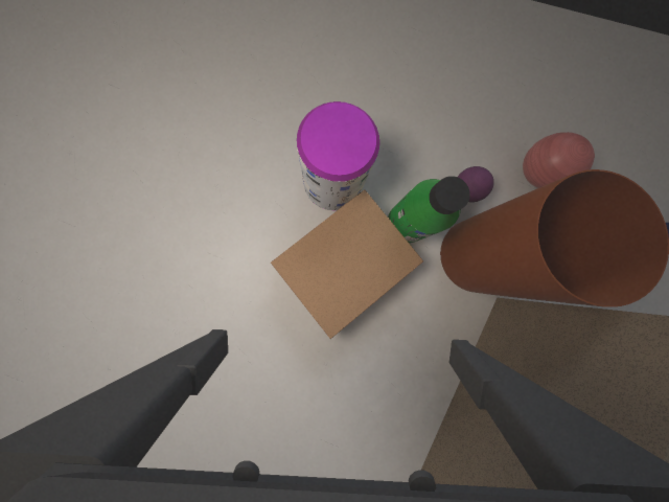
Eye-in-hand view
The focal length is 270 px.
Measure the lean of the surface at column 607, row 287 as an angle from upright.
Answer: 0 degrees.
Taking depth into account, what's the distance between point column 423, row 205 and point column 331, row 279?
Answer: 11.7 cm.
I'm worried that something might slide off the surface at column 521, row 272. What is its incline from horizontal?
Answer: 90 degrees.
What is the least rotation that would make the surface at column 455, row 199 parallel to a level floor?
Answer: 0 degrees.
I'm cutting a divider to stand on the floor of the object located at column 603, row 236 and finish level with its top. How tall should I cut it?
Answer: 15.0 cm.
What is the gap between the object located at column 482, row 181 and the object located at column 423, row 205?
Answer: 4.0 cm.
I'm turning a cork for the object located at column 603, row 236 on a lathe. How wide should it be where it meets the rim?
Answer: 9.5 cm.
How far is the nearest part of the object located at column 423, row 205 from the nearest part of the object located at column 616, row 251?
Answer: 2.3 cm.
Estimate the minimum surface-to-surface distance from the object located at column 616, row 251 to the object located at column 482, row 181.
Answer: 1.7 cm.
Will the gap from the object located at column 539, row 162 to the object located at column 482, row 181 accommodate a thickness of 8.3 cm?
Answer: No.
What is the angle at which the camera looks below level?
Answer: 83 degrees.
